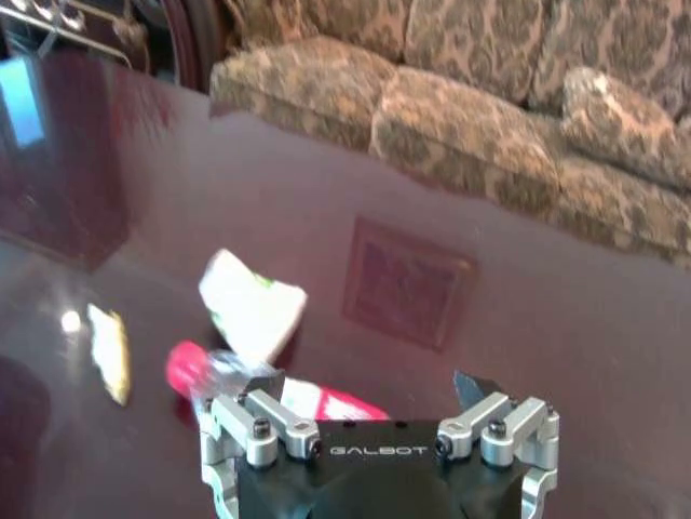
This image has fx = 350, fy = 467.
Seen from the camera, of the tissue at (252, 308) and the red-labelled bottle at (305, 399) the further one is the tissue.
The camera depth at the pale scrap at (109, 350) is 27.9 cm.
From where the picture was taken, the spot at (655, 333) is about 49.8 cm away.
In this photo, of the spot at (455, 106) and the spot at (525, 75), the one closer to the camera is the spot at (455, 106).
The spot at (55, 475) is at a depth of 24.1 cm.
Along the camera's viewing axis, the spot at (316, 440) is 12.9 cm out.
